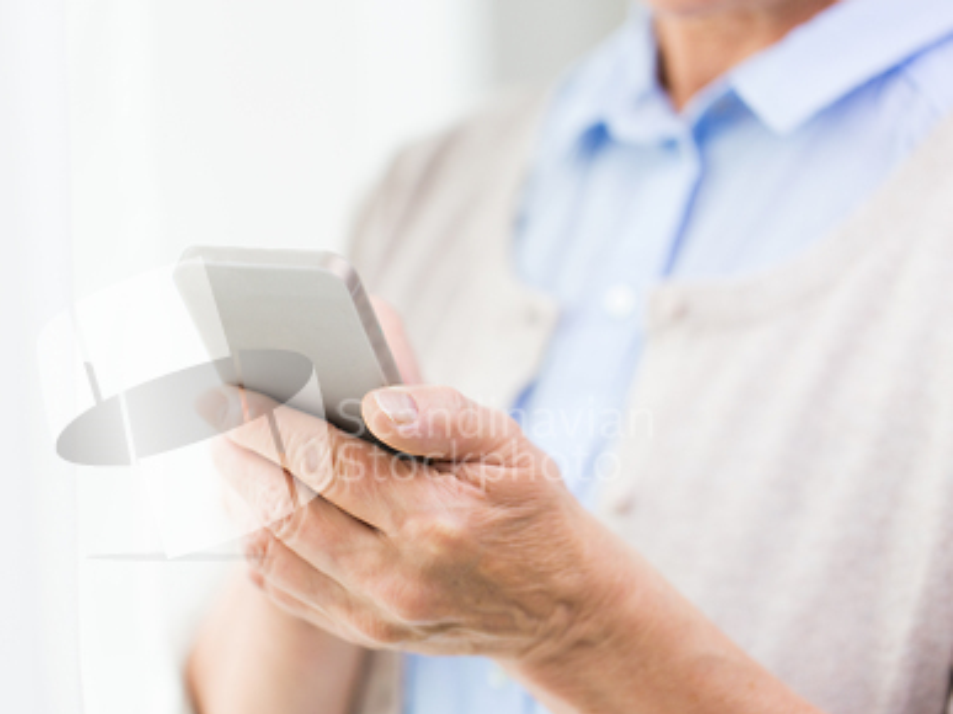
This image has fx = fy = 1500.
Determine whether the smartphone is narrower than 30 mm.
no
